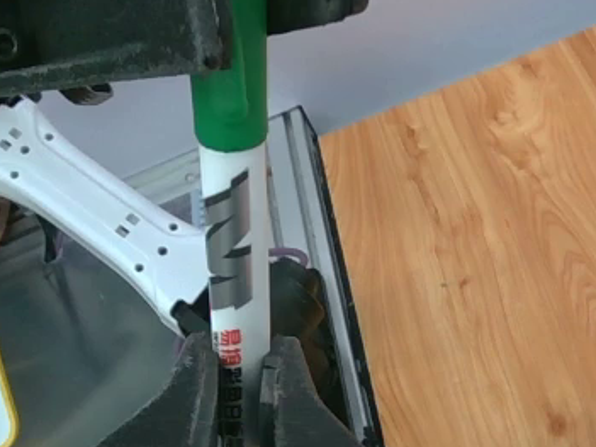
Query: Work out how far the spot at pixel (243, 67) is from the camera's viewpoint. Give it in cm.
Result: ~9.9 centimetres
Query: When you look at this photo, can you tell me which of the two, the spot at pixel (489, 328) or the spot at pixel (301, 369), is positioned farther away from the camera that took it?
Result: The spot at pixel (489, 328)
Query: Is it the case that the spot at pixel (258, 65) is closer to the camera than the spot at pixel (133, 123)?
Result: Yes
